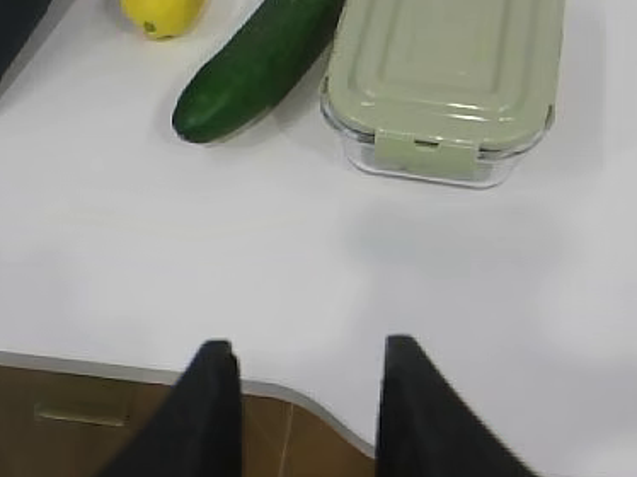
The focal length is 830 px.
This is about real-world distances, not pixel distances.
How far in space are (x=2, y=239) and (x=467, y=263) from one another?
22.6cm

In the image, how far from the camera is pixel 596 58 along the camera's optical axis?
1.485 feet

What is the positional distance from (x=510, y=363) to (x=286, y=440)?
0.818 metres

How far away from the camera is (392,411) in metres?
0.099

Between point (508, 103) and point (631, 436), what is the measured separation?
0.146 metres

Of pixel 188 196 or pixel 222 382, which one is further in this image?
pixel 188 196

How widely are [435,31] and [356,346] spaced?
15.1 centimetres

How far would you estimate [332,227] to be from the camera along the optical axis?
403 millimetres

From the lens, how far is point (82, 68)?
0.472 meters

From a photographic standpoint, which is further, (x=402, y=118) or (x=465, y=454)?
(x=402, y=118)

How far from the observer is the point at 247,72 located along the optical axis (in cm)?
41.5

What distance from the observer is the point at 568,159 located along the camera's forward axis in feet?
1.368

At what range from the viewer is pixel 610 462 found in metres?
0.336

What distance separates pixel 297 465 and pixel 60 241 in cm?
77.8

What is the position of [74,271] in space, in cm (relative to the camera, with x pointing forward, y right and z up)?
(39.9, -11.7, -1.6)

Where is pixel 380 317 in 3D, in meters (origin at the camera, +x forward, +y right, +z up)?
(0.376, 0.028, -0.036)

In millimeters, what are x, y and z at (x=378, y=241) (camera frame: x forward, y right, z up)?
(398, 29, -1)

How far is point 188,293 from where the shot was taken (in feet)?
1.275

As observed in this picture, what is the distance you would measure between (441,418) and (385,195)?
0.322 m

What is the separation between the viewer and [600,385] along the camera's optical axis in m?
0.353
